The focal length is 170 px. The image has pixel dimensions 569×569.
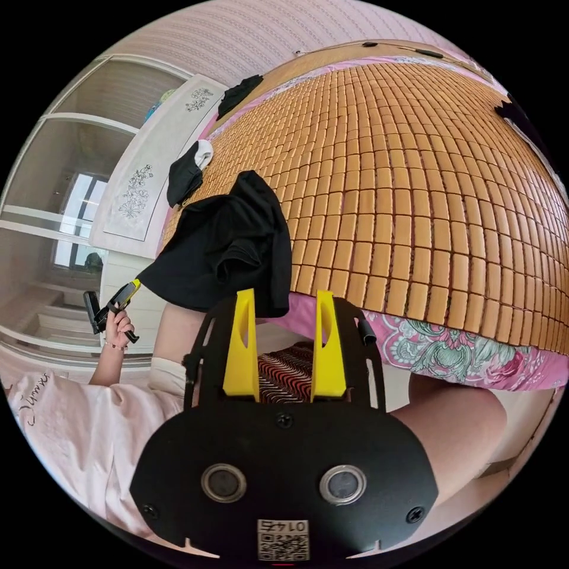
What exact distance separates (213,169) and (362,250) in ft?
2.013

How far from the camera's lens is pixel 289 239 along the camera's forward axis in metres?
0.228

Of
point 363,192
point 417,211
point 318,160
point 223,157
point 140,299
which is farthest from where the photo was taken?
point 140,299

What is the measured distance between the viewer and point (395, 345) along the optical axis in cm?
14.6

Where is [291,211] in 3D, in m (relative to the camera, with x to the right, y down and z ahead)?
(0.007, -0.122, 0.237)

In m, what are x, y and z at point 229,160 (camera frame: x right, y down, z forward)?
(-0.181, -0.417, 0.416)

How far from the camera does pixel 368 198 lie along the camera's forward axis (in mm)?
168

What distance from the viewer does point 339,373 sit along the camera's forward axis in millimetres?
63

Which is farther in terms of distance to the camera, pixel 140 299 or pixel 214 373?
pixel 140 299

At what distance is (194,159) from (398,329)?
0.801 metres

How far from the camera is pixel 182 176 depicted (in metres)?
0.507

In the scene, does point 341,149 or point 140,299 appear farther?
point 140,299

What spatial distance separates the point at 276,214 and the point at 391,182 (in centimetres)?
16.8

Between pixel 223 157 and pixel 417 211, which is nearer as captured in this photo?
pixel 417 211

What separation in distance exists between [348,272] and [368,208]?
0.265 ft

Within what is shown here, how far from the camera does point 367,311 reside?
0.533 feet

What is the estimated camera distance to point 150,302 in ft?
3.342

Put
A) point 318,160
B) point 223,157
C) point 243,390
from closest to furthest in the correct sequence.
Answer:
point 243,390 → point 318,160 → point 223,157

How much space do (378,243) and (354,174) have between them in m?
0.108

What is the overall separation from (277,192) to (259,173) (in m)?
0.100

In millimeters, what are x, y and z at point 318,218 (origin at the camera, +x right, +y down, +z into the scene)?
(43, -97, 208)

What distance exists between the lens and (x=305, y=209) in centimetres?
22.2

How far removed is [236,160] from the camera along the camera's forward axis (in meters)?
0.389
